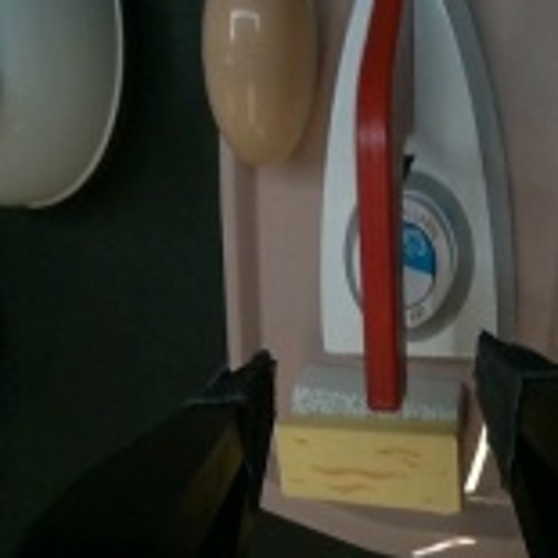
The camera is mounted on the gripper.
pixel of the yellow block ... (376, 462)
the egg depth value ... 200 mm
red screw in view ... NO
3D distance between the surface at (520, 37) and the surface at (397, 538) ... 165 mm
which nearer the surface at (88, 495) vs the surface at (257, 95) ... The surface at (88, 495)
